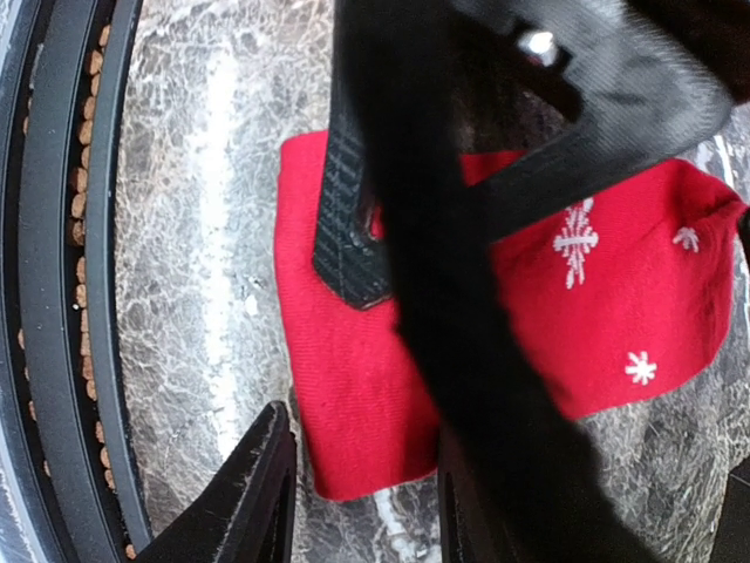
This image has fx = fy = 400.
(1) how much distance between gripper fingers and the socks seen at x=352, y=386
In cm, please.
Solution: 1.5
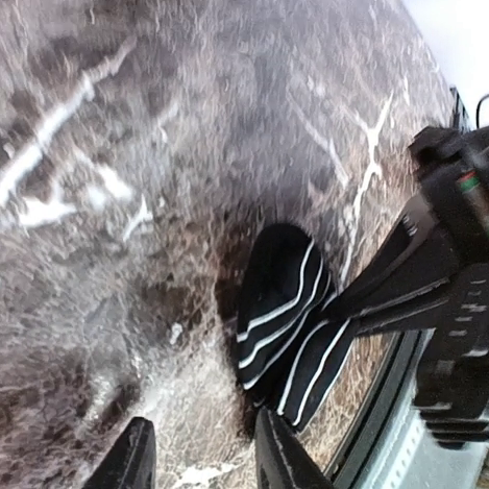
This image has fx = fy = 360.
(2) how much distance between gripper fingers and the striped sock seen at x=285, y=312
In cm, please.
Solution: 8.3
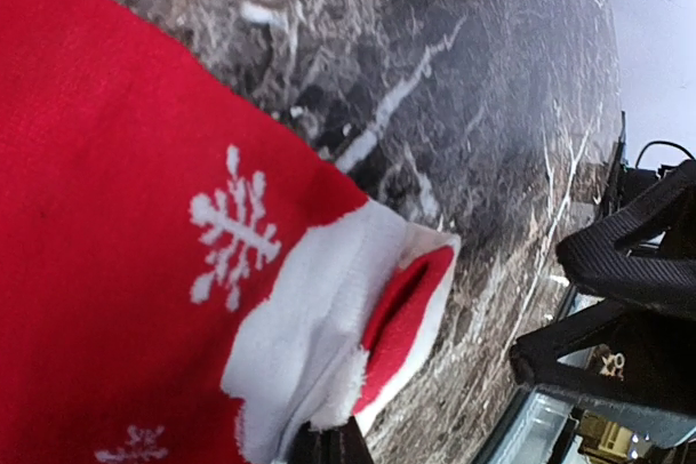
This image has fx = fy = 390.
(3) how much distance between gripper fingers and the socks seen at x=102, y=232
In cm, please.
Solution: 7.3
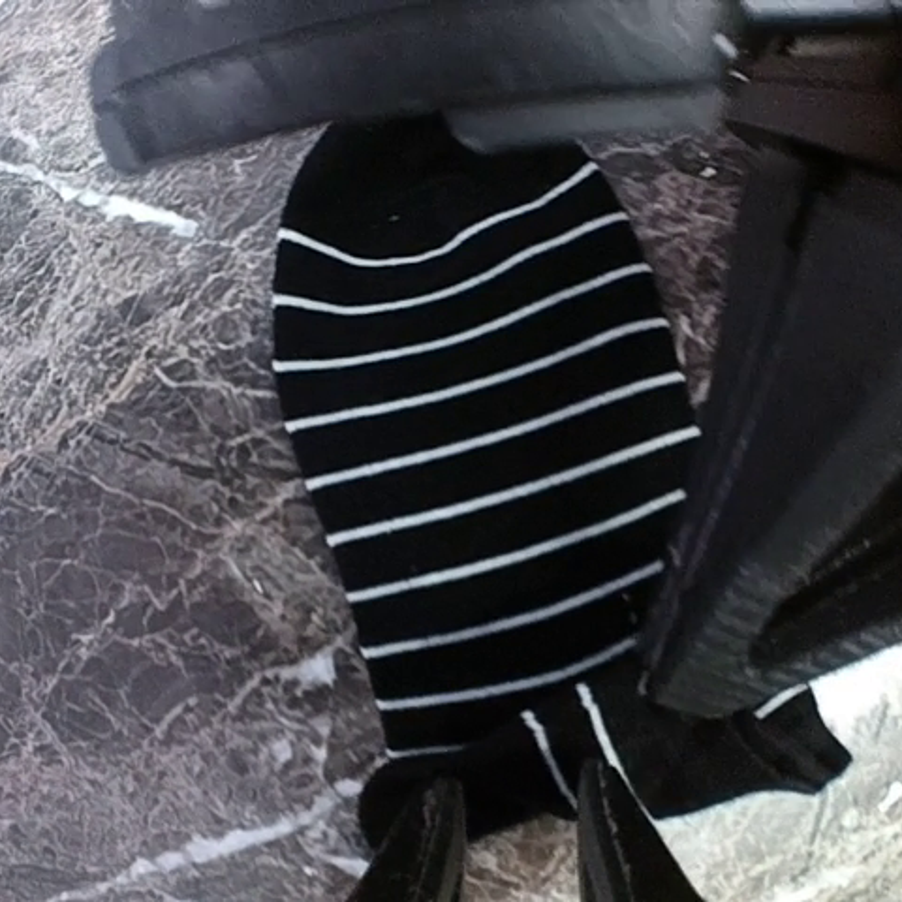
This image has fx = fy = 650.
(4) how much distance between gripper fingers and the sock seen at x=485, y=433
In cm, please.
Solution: 6.5
